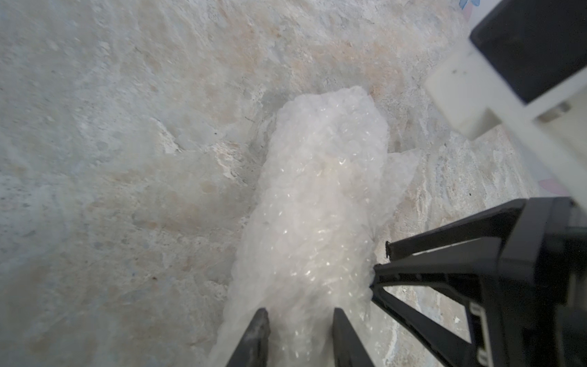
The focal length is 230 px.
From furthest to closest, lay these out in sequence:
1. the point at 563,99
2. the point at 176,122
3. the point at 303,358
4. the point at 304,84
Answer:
the point at 304,84 > the point at 176,122 > the point at 303,358 > the point at 563,99

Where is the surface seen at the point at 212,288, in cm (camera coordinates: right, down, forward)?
(-4.7, 5.7, 13.5)

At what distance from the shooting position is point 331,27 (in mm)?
256

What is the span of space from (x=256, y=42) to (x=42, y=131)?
0.153 meters

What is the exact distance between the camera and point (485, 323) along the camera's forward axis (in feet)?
0.270

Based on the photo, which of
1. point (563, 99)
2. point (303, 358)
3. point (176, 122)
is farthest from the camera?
point (176, 122)

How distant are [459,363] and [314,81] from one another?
0.690ft

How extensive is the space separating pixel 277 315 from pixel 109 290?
88 mm

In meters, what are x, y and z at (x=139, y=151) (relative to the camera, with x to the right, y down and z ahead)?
(-0.091, -0.018, 0.140)

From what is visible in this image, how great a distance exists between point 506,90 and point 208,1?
0.213 metres

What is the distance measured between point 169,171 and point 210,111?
1.94 inches

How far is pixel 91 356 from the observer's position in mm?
107

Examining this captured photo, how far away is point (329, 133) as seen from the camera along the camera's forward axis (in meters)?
0.139

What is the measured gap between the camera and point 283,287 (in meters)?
0.100

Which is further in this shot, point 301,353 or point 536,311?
point 301,353

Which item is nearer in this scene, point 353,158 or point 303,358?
point 303,358

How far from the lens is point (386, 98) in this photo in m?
0.266

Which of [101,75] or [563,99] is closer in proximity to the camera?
[563,99]

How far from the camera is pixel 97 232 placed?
121mm

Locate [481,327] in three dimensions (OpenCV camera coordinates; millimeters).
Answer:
(73, 53, 87)

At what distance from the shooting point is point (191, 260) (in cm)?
13.5

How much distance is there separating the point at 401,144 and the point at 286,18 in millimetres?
168

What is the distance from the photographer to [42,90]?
128 millimetres
